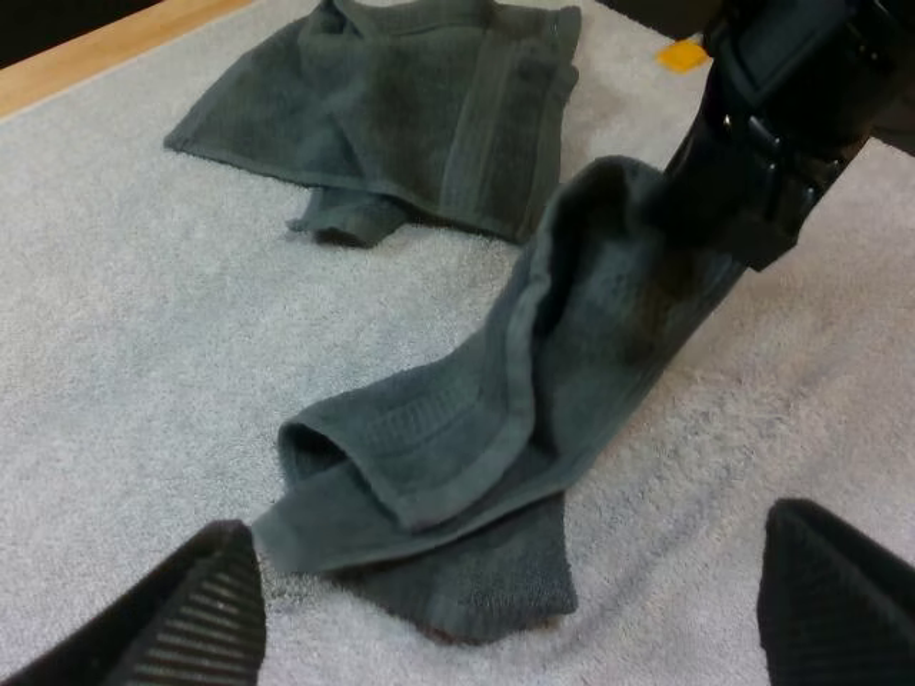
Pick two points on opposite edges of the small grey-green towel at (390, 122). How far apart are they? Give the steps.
Real size ≈ 25.1 cm
Edges: (179, 122), (561, 122)
Size in the image = 561 - 179 = 382 px
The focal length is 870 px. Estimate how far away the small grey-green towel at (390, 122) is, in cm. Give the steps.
Depth = focal length * real size / size in the image = 870 * 25.1 / 382 = 57.2 cm
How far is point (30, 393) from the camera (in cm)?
43.8
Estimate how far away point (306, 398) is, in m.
0.447
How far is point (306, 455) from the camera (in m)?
0.414
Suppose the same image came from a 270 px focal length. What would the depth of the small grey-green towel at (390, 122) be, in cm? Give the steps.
Depth = focal length * real size / size in the image = 270 * 25.1 / 382 = 17.7 cm
